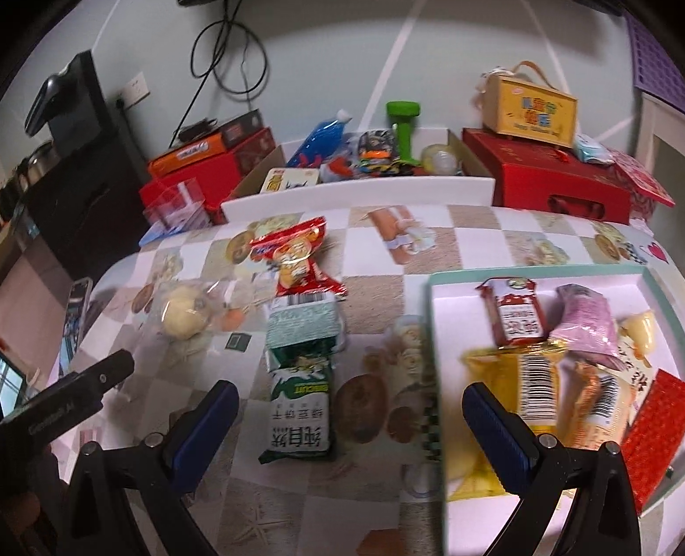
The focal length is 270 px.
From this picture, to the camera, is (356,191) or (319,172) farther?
(319,172)

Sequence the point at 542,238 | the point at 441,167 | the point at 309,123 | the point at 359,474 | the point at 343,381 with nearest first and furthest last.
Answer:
the point at 359,474
the point at 343,381
the point at 542,238
the point at 441,167
the point at 309,123

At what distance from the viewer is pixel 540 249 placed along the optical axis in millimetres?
251

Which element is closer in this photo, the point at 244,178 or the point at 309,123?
the point at 244,178

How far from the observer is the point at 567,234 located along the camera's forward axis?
25.9 cm

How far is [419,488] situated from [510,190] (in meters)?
0.417

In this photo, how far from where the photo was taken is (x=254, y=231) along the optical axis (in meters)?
0.335

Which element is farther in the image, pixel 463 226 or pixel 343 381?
pixel 463 226

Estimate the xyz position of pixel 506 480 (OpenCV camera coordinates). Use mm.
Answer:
(52, 62, 54)

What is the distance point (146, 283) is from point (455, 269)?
0.420 metres

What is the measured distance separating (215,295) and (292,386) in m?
0.169

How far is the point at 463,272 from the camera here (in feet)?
0.703

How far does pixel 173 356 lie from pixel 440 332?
263 mm

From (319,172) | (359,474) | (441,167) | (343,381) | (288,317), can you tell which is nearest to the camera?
(359,474)

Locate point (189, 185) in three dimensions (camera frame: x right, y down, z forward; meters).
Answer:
(-0.325, -0.206, 0.488)

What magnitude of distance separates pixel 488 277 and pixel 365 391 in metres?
0.144

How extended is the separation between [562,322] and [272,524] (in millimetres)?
244

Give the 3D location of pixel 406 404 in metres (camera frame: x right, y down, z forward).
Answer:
(0.045, 0.088, 0.172)

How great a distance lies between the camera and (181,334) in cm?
23.6

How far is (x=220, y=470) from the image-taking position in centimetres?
14.9

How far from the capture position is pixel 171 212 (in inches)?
17.29

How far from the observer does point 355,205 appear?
36.2cm

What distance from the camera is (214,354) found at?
230mm
